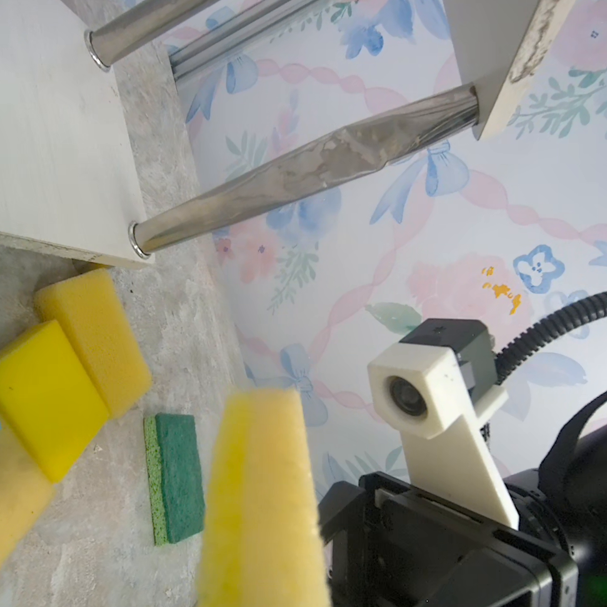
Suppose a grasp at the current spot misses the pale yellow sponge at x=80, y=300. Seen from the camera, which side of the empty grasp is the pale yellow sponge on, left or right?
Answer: Left
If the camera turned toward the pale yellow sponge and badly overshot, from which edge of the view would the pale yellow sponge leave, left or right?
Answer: Right
